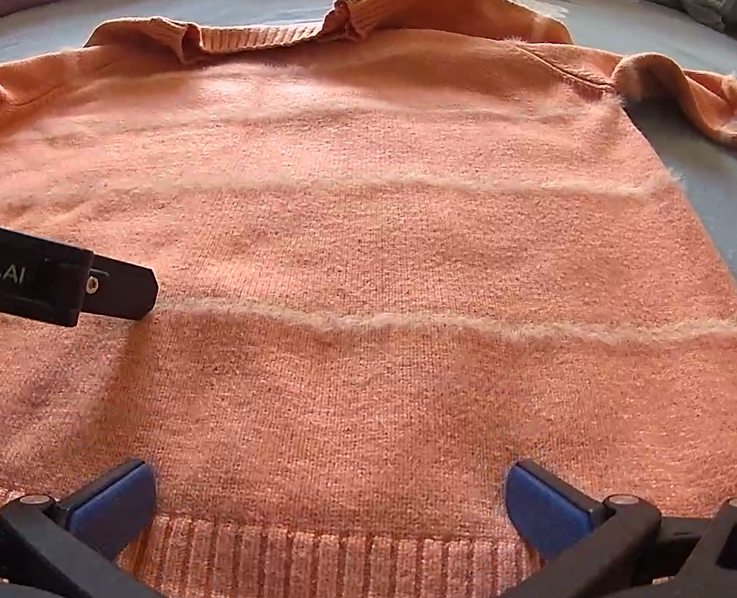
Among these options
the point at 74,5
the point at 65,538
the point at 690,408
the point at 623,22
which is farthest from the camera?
the point at 74,5

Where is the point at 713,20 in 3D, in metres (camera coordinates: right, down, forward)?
(0.587, -0.481, 0.700)

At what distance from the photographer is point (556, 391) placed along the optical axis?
0.171 meters

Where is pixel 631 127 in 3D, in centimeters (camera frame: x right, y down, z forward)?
(16.2, -10.8, 29.8)

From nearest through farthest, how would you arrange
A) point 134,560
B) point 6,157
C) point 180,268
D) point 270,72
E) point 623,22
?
point 134,560 < point 180,268 < point 6,157 < point 270,72 < point 623,22

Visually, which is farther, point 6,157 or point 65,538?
point 6,157

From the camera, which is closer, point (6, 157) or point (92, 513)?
point (92, 513)

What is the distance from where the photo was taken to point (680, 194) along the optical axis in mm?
243

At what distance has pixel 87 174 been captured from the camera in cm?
27.7

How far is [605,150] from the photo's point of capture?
0.289 meters

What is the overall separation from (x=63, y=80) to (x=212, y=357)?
0.350m

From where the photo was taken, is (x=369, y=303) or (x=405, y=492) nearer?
(x=405, y=492)

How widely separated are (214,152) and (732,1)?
0.898 m

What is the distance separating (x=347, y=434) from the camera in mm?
159

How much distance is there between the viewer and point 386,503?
0.463ft

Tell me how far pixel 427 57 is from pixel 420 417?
29.4 centimetres

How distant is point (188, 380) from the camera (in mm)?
171

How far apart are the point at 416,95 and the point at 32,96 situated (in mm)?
303

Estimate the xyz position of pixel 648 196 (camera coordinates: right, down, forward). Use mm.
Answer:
(144, -55, 251)

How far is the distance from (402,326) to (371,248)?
46 mm

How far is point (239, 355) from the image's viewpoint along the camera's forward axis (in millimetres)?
178

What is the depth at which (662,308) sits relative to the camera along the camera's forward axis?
0.198 m

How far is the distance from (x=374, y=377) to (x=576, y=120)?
234mm
